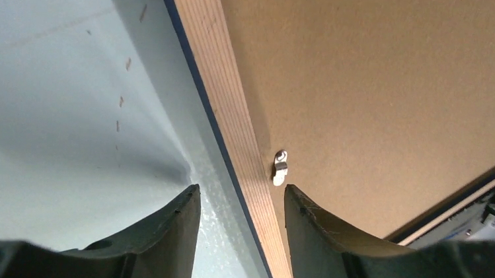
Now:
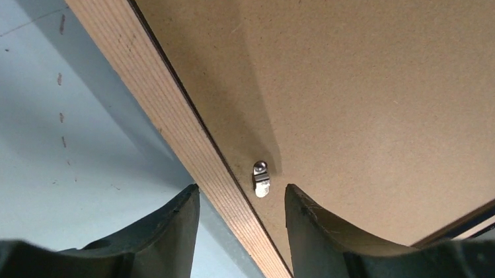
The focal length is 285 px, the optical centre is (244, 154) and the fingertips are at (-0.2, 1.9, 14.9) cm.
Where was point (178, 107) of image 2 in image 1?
[235, 90]
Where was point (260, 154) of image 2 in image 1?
[283, 143]
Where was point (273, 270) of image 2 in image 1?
[277, 260]
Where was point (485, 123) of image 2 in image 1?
[448, 129]
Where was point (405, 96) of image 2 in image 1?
[398, 100]
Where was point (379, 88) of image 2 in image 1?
[381, 91]
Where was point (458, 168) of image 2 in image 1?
[426, 168]
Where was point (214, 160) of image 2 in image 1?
[249, 145]
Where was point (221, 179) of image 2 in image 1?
[251, 165]
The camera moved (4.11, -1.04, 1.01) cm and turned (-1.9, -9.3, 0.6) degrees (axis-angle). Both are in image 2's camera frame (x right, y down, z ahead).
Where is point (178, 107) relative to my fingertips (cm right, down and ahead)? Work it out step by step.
Same point in image 1: (235, 90)
Lens distortion: small
With the camera's turn undone = (235, 90) rotated by (1.9, 9.3, -0.6) degrees = (281, 79)
Shift in x = 281 - 178 = 103 px
Pixels from centre = 281 - 244 = 37 px
Depth = (focal length * move right - pixels from centre * move ahead) / shift = (285 * 4.11 - 37 * 1.01) / 103 = (1171.35 - 37.37) / 103 = 1133.98 / 103 = 11.0 cm
Right of the camera = (x - centre x) * depth / focal length = (178 - 244) * 11.0 / 285 = -2.5 cm
Down from the camera = (y - centre y) * depth / focal length = (107 - 154) * 11.0 / 285 = -1.8 cm
Offset = (right, down, depth) - fingertips = (-2.5, -1.8, 11.0) - (-0.2, 1.9, 14.9) = (-2.3, -3.7, -3.9) cm
Between the fingers? no
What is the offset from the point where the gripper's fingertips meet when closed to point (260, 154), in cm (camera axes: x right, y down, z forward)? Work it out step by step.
Same point in image 1: (283, 143)
Lens distortion: small
With the camera's turn undone = (283, 143) rotated by (1.9, 9.3, -0.6) degrees = (332, 132)
Shift in x = 332 - 260 = 72 px
Pixels from centre = 332 - 244 = 88 px
Depth = (focal length * move right - pixels from centre * move ahead) / shift = (285 * 4.11 - 88 * 1.01) / 72 = (1171.35 - 88.88) / 72 = 1082.47 / 72 = 15.0 cm
Right of the camera = (x - centre x) * depth / focal length = (260 - 244) * 15.0 / 285 = 0.8 cm
Down from the camera = (y - centre y) * depth / focal length = (154 - 154) * 15.0 / 285 = 0.0 cm
Offset = (right, down, depth) - fingertips = (0.8, 0.0, 15.0) - (-0.2, 1.9, 14.9) = (1.0, -1.9, 0.1) cm
Between the fingers? no
